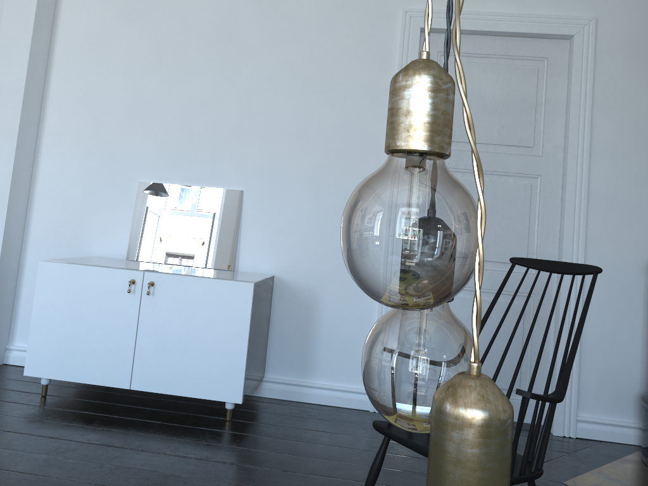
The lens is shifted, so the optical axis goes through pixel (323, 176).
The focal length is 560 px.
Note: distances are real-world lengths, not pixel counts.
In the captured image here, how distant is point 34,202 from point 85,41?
3.69 feet

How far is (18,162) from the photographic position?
11.6 feet

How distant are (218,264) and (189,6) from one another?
1708 millimetres

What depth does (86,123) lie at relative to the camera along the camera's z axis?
3690 millimetres

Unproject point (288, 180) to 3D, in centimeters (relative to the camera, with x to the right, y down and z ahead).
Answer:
(-23, 3, 351)

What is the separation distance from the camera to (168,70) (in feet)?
12.0

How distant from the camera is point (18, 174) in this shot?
140 inches

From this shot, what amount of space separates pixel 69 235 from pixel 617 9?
147 inches

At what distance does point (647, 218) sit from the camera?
10.7 feet

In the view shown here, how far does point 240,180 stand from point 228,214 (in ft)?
0.75

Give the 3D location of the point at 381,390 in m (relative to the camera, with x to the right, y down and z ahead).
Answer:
(0.03, 0.13, 0.33)

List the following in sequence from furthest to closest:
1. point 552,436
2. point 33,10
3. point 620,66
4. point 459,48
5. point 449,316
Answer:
point 33,10 → point 620,66 → point 552,436 → point 449,316 → point 459,48

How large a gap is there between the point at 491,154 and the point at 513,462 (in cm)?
212

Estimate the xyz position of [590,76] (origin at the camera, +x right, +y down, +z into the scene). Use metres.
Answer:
(1.60, -0.60, 3.35)

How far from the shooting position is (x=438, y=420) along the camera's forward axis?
241 millimetres

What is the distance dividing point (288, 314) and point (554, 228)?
1.69 meters

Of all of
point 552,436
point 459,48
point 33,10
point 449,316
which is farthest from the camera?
point 33,10

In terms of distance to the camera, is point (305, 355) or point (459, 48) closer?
point (459, 48)

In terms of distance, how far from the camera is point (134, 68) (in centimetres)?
369

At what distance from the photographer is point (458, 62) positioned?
10.5 inches

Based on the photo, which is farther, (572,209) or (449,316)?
(572,209)

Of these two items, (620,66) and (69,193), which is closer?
(620,66)

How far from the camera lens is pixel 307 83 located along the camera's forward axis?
3.56 meters
